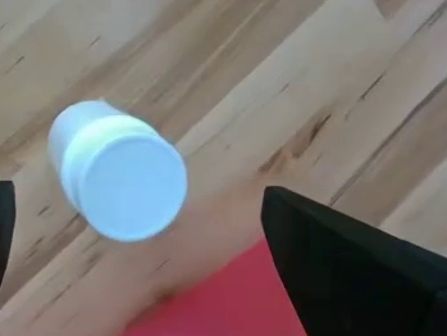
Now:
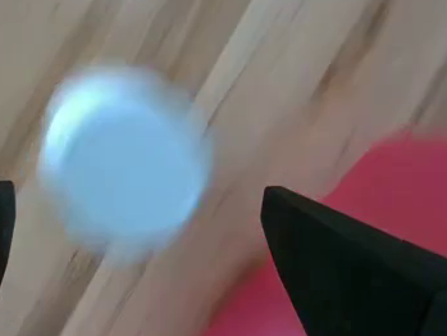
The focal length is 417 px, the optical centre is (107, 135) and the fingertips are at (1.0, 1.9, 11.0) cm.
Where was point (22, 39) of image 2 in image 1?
[56, 60]
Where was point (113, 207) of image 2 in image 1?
[115, 208]
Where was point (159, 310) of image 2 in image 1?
[89, 308]
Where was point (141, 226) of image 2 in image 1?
[120, 230]
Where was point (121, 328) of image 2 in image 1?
[54, 314]
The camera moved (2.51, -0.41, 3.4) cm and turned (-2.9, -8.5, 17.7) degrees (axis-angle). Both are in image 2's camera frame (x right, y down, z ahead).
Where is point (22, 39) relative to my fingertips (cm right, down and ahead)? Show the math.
Match in image 1: (56, 60)
Lens distortion: small
Without the rotation = (56, 60) rotated by (2.9, 8.5, -17.7) degrees = (93, 49)
Shift in x = 93 - 22 = 71 px
Pixels from centre = 93 - 107 = -14 px
Depth = (focal length * move right - pixels from centre * move ahead) / shift = (417 * 2.51 - (-14) * 3.4) / 71 = (1046.67 - (-47.6)) / 71 = 1094.27 / 71 = 15.4 cm
Right of the camera = (x - centre x) * depth / focal length = (22 - 107) * 15.4 / 417 = -3.1 cm
Down from the camera = (y - centre y) * depth / focal length = (39 - 135) * 15.4 / 417 = -3.5 cm
From the fingertips = (right, down, depth) - fingertips = (-3.1, -3.5, 15.4) - (1.0, 1.9, 11.0) = (-4.1, -5.4, 4.4) cm
Between the fingers? no
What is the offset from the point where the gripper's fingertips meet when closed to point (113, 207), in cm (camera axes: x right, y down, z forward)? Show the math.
Match in image 1: (115, 208)
Lens distortion: small
Without the rotation = (115, 208) rotated by (2.9, 8.5, -17.7) degrees = (195, 172)
Shift in x = 195 - 113 = 82 px
Pixels from centre = 195 - 107 = 88 px
Depth = (focal length * move right - pixels from centre * move ahead) / shift = (417 * 2.51 - 88 * 3.4) / 82 = (1046.67 - 299.2) / 82 = 747.47 / 82 = 9.1 cm
Right of the camera = (x - centre x) * depth / focal length = (113 - 107) * 9.1 / 417 = 0.1 cm
Down from the camera = (y - centre y) * depth / focal length = (207 - 135) * 9.1 / 417 = 1.6 cm
From the fingertips = (right, down, depth) - fingertips = (0.1, 1.6, 9.1) - (1.0, 1.9, 11.0) = (-0.9, -0.3, -1.9) cm
Between the fingers? yes
